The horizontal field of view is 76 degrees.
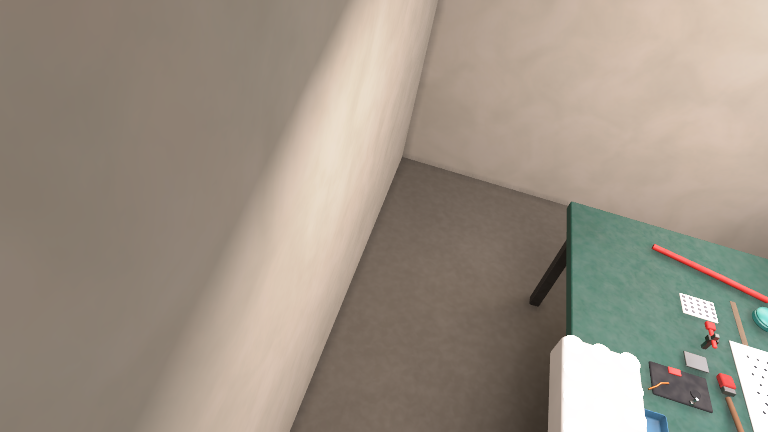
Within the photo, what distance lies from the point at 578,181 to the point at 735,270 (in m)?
1.278

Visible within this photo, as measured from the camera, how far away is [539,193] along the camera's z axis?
3634mm

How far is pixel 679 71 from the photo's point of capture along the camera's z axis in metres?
2.806

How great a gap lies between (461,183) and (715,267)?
171.2 cm

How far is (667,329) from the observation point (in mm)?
2030

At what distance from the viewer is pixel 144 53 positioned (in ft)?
1.540

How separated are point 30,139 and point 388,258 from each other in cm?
269.3

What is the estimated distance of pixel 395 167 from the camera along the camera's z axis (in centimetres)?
347.0

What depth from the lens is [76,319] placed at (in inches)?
19.27

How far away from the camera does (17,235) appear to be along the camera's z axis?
386mm

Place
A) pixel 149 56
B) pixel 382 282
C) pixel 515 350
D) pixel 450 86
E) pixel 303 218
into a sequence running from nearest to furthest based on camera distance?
1. pixel 149 56
2. pixel 303 218
3. pixel 515 350
4. pixel 382 282
5. pixel 450 86

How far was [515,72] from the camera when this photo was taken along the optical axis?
3.065 m

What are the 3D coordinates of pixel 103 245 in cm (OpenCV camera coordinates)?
(-28.4, 3.0, 49.6)

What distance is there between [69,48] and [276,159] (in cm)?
55.5

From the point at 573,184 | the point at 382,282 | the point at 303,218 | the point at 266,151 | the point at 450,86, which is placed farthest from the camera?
the point at 573,184

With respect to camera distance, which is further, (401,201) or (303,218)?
(401,201)

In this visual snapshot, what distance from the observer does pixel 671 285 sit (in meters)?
2.208

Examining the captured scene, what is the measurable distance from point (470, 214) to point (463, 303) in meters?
0.762

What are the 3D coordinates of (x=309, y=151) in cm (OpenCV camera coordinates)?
(-17.4, -15.0, 114.4)

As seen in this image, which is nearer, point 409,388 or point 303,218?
point 303,218

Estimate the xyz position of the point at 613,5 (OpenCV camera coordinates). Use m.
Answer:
(1.249, -1.145, 2.669)

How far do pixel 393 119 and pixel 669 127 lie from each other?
1.797m

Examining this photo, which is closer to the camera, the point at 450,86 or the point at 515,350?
the point at 515,350
